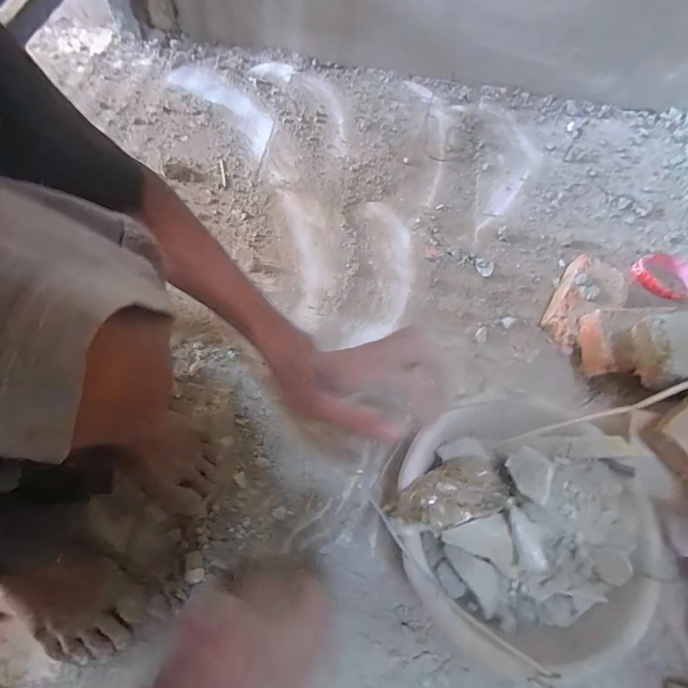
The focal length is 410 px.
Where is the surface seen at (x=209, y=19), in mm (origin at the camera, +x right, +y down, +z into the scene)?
(-285, -686, 904)

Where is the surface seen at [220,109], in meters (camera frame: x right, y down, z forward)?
(-0.248, -0.470, 0.851)

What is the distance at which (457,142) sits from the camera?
830mm

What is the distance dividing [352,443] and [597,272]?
0.460 metres

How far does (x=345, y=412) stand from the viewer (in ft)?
1.864

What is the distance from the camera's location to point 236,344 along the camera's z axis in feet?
2.019

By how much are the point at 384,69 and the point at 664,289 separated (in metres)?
0.722

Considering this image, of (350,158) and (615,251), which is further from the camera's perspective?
(350,158)

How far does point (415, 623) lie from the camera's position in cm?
44.2

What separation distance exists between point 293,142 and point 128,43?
45.0cm

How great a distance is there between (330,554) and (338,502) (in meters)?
0.061

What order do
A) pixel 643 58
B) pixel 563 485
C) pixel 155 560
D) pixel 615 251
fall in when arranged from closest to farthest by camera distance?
1. pixel 563 485
2. pixel 155 560
3. pixel 615 251
4. pixel 643 58

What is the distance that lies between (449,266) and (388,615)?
1.687ft

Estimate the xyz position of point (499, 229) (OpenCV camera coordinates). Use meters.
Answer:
(0.271, -0.199, 0.721)

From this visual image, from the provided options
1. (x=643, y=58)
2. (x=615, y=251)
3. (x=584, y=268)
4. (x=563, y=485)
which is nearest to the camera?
(x=563, y=485)

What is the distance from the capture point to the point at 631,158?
0.822 m

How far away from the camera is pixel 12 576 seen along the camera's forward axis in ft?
1.469

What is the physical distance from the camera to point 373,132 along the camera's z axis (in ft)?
2.775

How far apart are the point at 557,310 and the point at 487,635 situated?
1.463ft

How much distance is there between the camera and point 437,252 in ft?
2.313

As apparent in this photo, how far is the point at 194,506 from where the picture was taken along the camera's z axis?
1.647 ft

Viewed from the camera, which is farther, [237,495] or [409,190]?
[409,190]

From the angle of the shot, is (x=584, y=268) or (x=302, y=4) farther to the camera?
(x=302, y=4)
